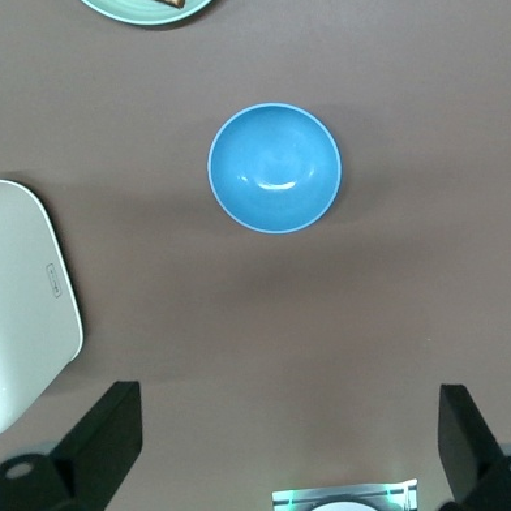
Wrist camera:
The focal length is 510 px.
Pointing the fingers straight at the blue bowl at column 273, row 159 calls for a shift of 0.046 m to the left and 0.076 m up.
